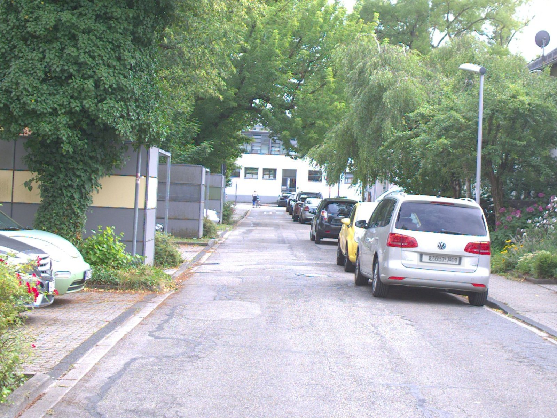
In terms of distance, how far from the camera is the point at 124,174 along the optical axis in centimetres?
1997

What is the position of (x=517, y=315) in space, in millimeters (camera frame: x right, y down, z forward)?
(3432, 1527, 17160)

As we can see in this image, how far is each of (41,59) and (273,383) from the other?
9.66m

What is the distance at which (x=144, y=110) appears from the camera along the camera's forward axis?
1825cm

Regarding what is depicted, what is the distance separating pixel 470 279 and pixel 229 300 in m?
3.57

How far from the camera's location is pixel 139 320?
14.3 m

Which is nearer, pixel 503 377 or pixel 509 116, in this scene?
pixel 503 377

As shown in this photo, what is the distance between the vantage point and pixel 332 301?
57.9 feet

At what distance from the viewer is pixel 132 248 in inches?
726

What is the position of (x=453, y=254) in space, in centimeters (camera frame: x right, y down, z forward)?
(259, 67, 1762)

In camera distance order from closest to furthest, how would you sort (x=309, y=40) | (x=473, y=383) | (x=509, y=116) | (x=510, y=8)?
(x=473, y=383)
(x=509, y=116)
(x=309, y=40)
(x=510, y=8)

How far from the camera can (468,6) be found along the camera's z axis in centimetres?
7730

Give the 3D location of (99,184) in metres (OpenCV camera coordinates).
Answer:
(-2.80, -0.38, 18.62)

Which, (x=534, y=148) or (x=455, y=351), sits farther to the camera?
(x=534, y=148)

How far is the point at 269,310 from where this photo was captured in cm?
1572

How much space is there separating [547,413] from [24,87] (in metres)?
11.0

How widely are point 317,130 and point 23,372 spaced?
49268 millimetres

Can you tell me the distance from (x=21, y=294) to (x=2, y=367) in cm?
53

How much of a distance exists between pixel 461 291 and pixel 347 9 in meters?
41.3

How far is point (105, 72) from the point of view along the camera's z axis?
58.0 ft

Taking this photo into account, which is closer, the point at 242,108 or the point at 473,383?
the point at 473,383

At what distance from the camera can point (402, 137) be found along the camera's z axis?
3373cm

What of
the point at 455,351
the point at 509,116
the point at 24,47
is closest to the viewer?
the point at 455,351
